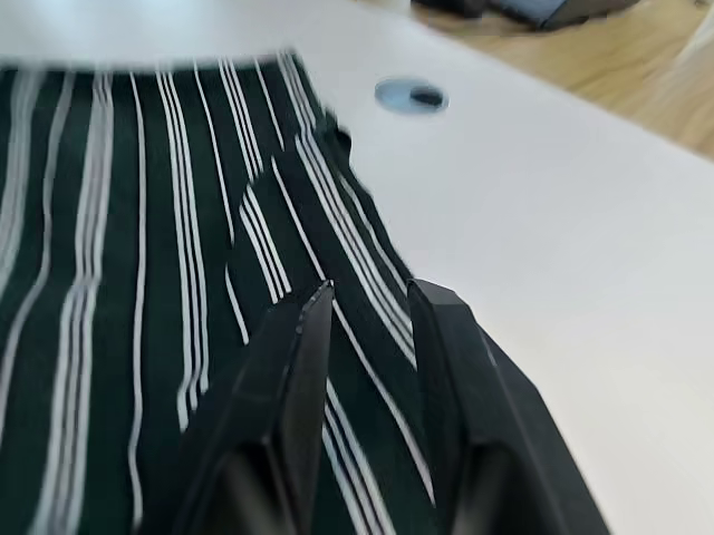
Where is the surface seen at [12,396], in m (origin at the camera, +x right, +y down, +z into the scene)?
(-0.124, 0.041, 0.118)

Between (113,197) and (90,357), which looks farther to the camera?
(113,197)

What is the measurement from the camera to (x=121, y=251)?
15.8 cm

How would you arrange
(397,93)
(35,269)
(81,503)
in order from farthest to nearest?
(397,93), (35,269), (81,503)

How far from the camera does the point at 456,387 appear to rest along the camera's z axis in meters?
0.06

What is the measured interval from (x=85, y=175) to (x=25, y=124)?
67 mm

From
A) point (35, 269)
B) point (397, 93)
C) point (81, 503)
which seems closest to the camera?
point (81, 503)

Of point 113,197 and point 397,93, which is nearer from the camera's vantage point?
point 113,197

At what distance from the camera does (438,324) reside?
0.07m

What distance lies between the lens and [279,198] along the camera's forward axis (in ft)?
0.60

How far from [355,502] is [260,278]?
97mm

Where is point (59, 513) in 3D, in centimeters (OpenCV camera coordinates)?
(-9.3, 7.1, 10.2)

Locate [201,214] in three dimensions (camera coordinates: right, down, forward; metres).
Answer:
(-0.082, -0.035, 0.175)

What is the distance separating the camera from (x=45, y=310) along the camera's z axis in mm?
136

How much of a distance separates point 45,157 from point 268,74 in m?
0.15

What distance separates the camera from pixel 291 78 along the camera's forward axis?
0.840 ft

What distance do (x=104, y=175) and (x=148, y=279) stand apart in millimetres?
79

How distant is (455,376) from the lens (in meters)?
0.06

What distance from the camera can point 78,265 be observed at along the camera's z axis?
150 millimetres

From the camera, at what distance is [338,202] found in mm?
185

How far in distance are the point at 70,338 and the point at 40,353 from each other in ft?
0.04

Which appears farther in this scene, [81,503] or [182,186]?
[182,186]

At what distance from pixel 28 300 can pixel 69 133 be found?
0.12m
